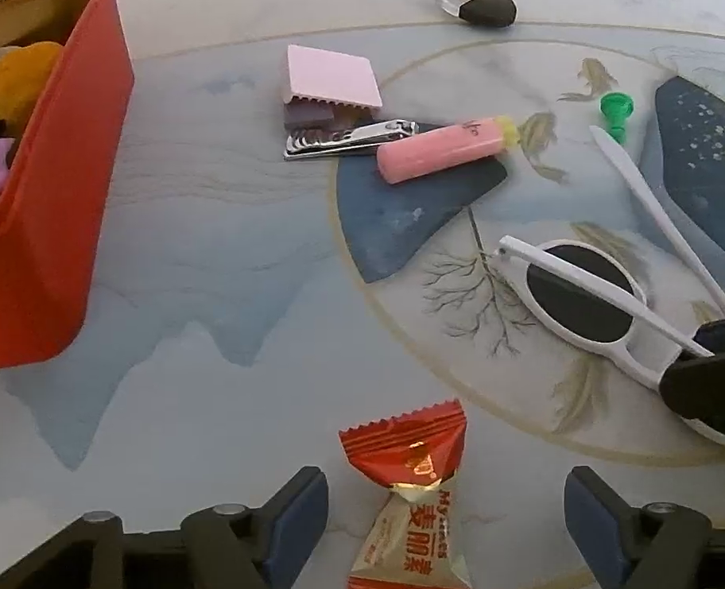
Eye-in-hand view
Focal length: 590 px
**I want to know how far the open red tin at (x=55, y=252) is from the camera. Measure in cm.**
18.2 cm.

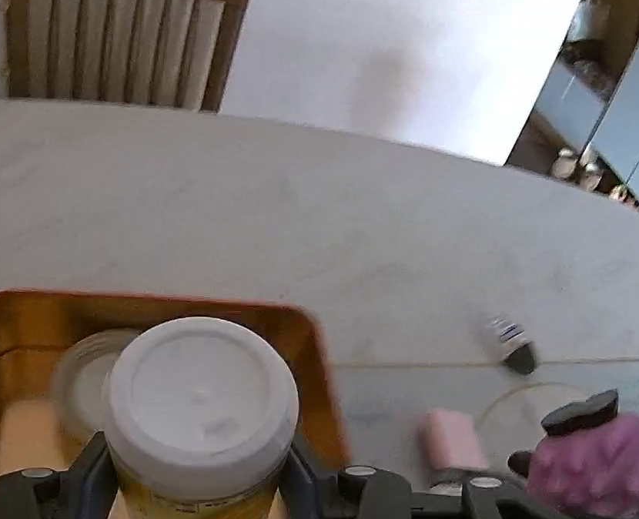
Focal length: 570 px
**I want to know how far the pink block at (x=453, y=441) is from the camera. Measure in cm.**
34.3 cm.

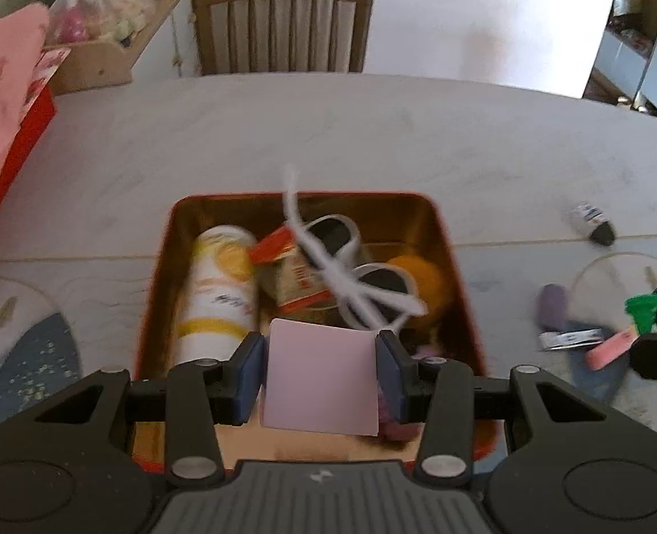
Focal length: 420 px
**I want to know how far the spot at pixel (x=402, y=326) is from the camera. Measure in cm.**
23.3 cm.

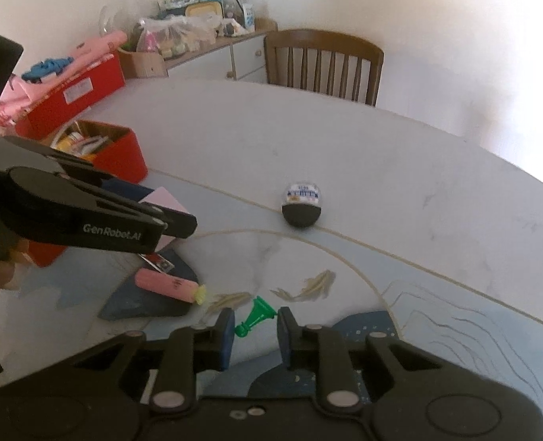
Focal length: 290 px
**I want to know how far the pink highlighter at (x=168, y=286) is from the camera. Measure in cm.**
21.3 cm.

